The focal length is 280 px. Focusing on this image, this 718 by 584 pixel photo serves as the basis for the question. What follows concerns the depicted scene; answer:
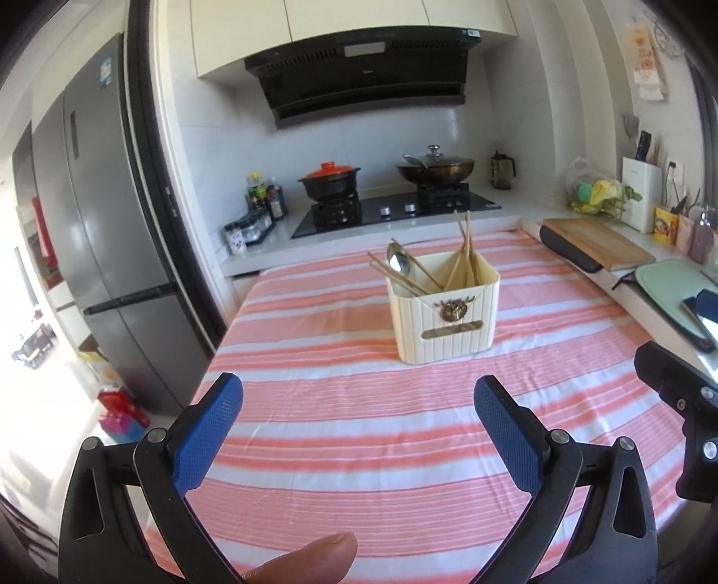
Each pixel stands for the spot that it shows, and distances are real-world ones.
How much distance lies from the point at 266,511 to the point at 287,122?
4.368 feet

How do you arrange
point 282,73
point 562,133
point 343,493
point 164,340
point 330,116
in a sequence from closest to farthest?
point 343,493
point 562,133
point 282,73
point 164,340
point 330,116

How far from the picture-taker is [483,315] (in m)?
0.38

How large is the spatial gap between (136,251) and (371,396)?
95.2cm

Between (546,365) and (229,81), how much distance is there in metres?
1.44

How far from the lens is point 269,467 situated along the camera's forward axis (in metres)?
0.30

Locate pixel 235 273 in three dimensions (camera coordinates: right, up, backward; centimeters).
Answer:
(-40.9, 8.1, -87.5)

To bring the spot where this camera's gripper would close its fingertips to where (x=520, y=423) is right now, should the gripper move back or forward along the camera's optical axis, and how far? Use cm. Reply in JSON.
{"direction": "back", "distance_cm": 5.8}

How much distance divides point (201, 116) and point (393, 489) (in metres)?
1.17

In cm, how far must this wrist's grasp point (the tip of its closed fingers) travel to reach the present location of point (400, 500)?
22.6

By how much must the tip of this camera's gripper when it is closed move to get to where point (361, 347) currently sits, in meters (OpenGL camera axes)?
(0.008, -0.053, -0.346)

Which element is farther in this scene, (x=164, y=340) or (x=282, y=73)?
(x=164, y=340)

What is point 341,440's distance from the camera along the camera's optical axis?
32.8 centimetres

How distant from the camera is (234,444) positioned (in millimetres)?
336

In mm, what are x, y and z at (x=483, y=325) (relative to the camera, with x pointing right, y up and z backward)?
(191, -43, -386)

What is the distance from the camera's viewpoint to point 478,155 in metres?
1.18

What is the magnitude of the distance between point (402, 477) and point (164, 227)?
0.90 meters

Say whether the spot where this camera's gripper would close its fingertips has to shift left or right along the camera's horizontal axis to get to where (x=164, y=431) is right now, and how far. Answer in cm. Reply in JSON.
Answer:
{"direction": "left", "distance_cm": 6.1}

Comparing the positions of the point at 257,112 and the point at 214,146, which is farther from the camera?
the point at 257,112

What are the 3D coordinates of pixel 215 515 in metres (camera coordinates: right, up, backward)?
(-0.178, -0.274, -0.234)

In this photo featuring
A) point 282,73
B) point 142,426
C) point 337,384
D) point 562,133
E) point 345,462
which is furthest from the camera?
point 142,426

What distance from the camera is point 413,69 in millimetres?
860

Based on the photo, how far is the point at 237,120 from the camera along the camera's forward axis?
3.424ft

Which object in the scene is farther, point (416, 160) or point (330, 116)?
point (330, 116)

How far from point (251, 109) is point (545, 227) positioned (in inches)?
53.11

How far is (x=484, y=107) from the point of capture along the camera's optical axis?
105.1 centimetres

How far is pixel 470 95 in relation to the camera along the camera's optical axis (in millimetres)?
1026
